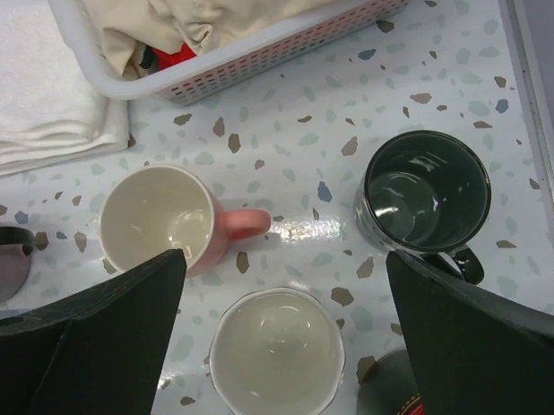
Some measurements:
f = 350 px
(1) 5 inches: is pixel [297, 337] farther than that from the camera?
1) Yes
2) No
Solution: 1
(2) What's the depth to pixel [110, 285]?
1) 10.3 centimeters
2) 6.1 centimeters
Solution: 1
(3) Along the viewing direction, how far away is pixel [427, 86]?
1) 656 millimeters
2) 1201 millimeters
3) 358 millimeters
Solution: 3
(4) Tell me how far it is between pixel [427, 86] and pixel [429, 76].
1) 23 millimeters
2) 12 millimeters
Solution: 2
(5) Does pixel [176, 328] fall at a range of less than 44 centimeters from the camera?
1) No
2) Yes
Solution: 2
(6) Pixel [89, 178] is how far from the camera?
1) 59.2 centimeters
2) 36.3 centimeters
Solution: 2
